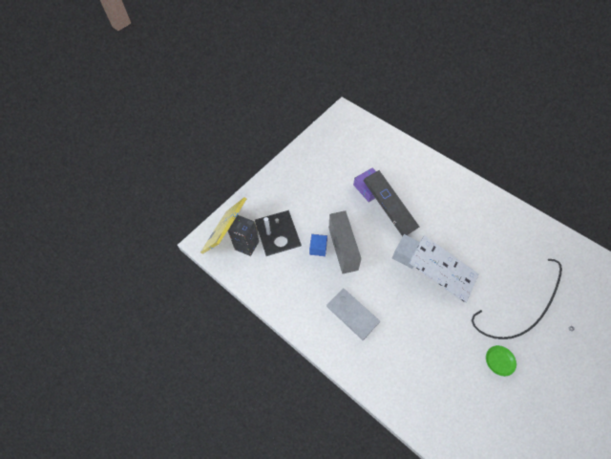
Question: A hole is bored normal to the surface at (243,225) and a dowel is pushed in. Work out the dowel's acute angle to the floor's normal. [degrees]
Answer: 1

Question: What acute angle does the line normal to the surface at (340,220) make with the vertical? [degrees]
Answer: 0

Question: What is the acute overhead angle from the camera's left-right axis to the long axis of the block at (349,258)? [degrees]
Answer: 77

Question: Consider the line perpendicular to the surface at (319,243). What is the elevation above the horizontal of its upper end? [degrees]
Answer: 89

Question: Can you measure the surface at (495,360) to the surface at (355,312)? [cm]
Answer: 29

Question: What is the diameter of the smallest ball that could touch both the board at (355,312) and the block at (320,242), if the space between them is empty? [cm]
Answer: 9

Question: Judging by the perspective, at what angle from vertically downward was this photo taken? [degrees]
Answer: 29

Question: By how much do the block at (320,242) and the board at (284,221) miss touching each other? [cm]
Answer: 2

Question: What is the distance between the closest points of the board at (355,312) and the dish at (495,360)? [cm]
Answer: 22

